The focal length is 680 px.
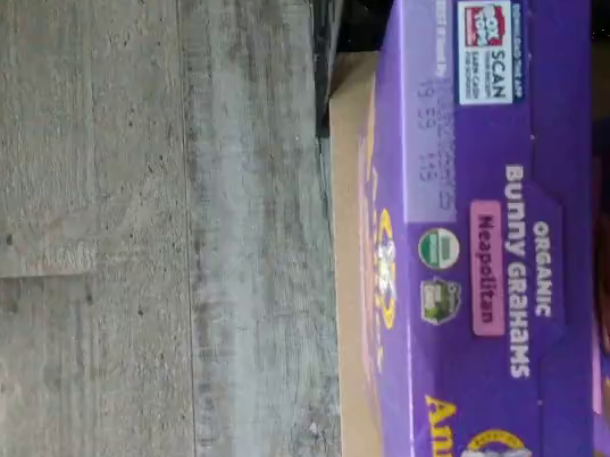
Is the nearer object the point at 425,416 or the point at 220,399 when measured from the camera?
the point at 425,416

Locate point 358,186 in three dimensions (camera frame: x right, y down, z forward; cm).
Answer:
(2.7, -2.1, 34.3)

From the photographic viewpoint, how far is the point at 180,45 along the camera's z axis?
1.450 feet

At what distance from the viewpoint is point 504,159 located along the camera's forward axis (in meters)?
0.162

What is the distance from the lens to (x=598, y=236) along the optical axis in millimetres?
275

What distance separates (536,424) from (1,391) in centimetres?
36.2

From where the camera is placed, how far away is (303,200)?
0.438 m

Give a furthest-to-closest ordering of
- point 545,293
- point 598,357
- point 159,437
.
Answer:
point 159,437 > point 598,357 > point 545,293

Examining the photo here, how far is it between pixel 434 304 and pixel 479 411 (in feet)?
0.087

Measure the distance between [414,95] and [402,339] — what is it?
6.0 cm

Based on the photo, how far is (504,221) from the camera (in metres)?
0.161

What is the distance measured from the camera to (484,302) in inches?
6.31

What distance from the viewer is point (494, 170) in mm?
162

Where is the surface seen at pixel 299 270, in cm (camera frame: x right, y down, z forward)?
(-0.4, 2.7, 43.5)

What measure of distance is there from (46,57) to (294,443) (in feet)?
0.952

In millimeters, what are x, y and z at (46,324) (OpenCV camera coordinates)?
(-160, 60, 428)

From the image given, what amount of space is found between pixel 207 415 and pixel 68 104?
0.214m

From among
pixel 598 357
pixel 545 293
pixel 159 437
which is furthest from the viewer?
pixel 159 437

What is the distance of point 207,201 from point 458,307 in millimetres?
294

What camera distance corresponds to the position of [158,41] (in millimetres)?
442

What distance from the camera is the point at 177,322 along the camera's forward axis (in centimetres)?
43.0

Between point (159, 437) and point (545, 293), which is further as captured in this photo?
point (159, 437)

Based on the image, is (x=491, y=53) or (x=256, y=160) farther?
(x=256, y=160)
